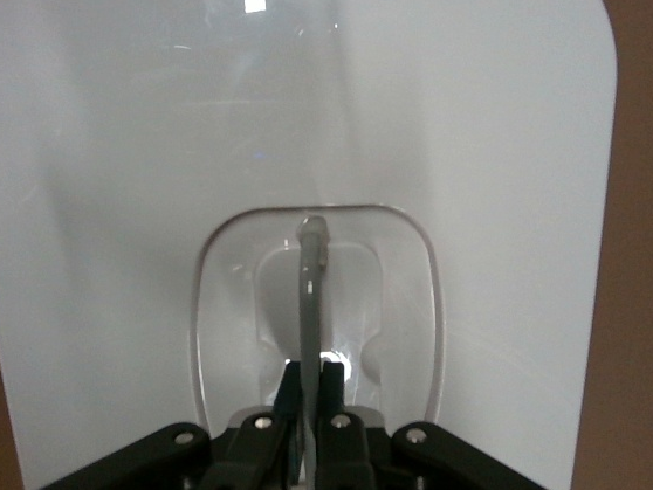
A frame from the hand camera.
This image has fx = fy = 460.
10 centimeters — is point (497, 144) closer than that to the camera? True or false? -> false
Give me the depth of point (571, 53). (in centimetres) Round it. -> 20 centimeters
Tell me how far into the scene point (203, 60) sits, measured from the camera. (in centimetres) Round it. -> 20 centimeters
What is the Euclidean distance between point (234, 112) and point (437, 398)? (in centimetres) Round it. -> 17 centimeters
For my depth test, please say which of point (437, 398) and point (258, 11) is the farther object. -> point (437, 398)
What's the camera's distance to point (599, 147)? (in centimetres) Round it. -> 20 centimeters
